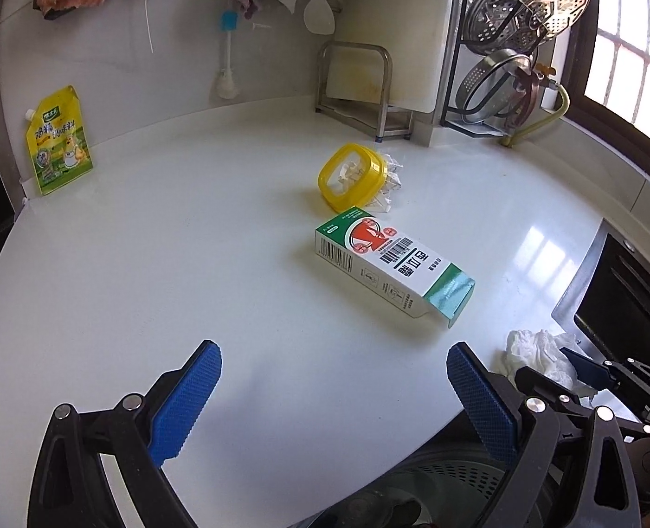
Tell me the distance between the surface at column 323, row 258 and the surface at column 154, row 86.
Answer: 46.4 cm
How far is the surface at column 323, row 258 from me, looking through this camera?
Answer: 23.5 cm
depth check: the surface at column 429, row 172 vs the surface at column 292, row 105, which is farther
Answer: the surface at column 292, row 105
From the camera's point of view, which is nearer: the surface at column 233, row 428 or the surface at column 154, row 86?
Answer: the surface at column 233, row 428
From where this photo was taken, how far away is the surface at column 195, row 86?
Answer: 41.6 cm
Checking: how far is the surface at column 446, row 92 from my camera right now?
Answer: 39.6 cm
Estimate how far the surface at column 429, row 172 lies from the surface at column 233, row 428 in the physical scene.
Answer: 38.8 cm
